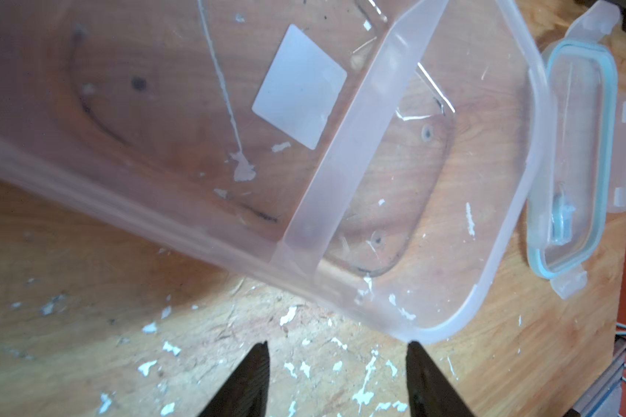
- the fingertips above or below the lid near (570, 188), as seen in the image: below
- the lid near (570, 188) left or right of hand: right
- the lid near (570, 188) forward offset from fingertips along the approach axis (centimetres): 19
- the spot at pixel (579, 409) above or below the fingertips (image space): below
